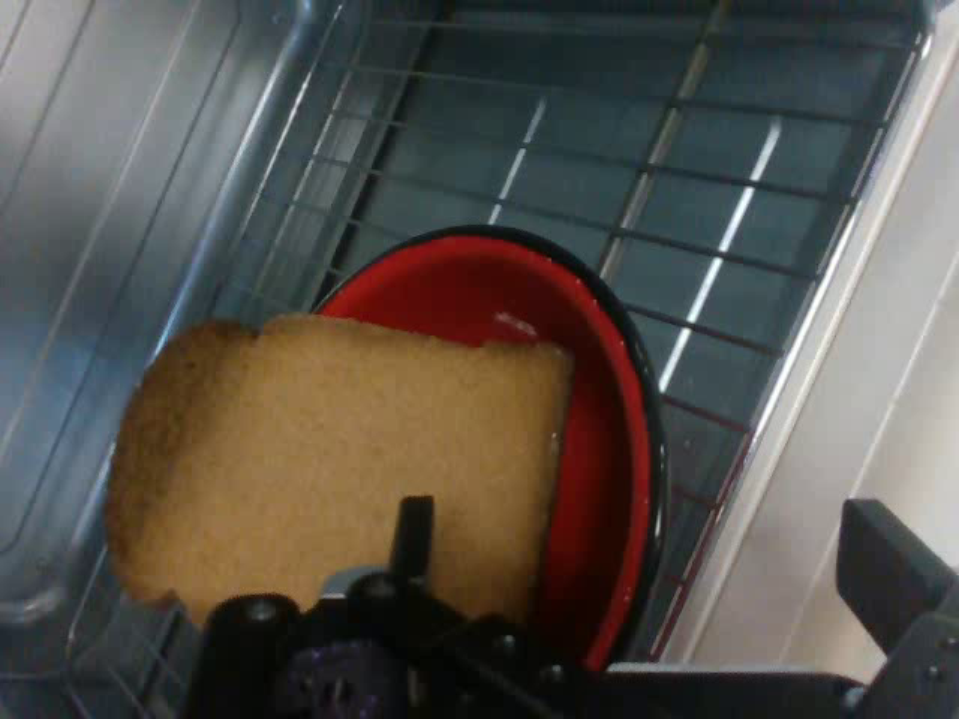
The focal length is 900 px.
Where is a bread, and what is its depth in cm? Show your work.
Pixel: (271, 453)
Endpoints: (114, 453), (548, 505)
Apparent size = sqrt((548 - 114)^2 + (505 - 453)^2) = 437 px
Physical size: about 12.8 cm
Depth = focal length * physical size / apparent size = 900 * 12.8 / 437 = 26.4 cm
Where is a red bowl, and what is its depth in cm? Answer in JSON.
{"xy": [471, 285], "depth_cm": 26.5}
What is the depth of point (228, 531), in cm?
25.9
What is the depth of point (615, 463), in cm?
24.7
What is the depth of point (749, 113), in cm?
30.6
